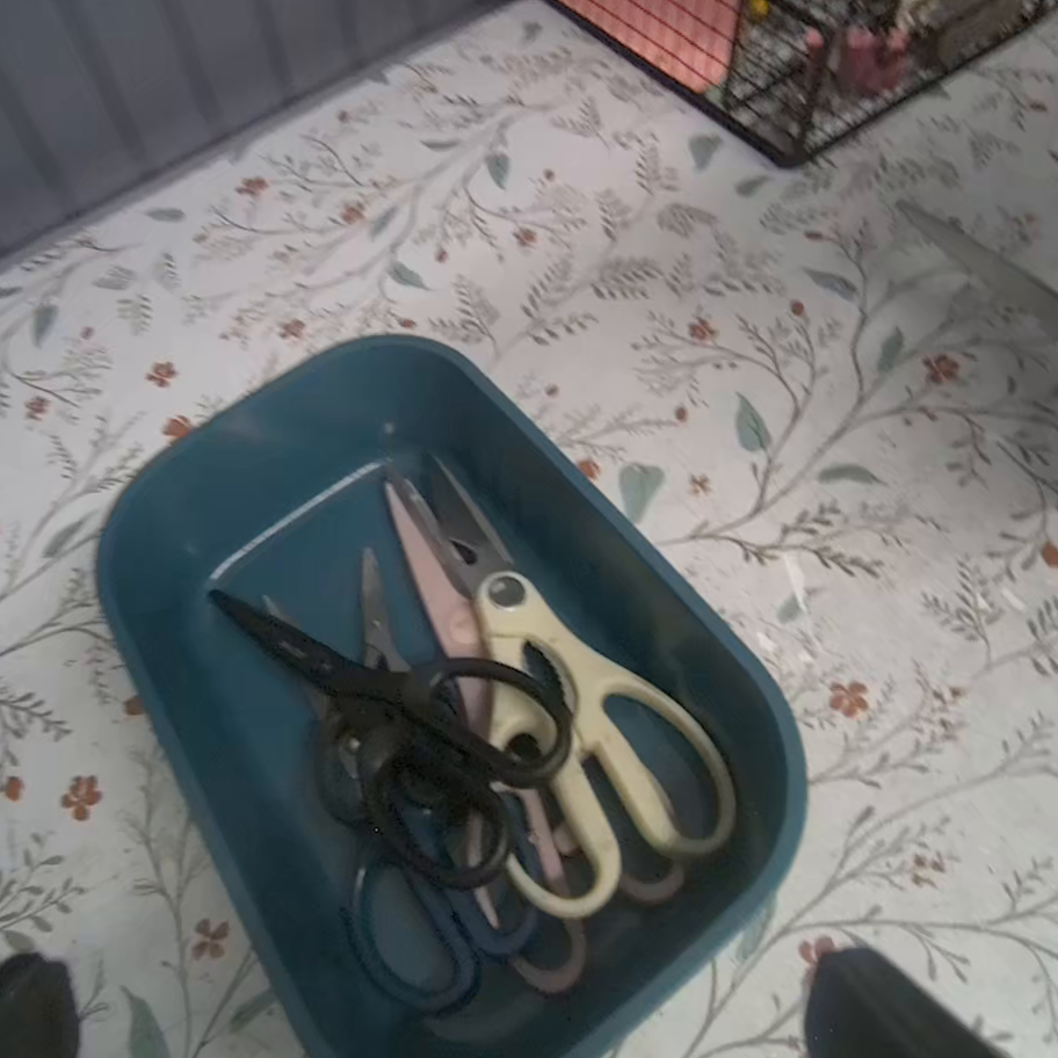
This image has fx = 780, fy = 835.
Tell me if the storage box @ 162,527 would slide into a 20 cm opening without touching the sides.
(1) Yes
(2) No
1
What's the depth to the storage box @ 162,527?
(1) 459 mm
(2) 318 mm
2
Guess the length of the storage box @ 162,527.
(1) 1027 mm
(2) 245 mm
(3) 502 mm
2
